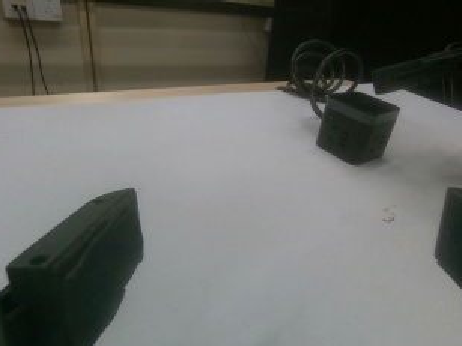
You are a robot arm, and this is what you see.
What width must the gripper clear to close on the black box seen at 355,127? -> 74 mm, roughly.
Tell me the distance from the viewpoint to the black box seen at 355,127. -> I'd estimate 318 mm.
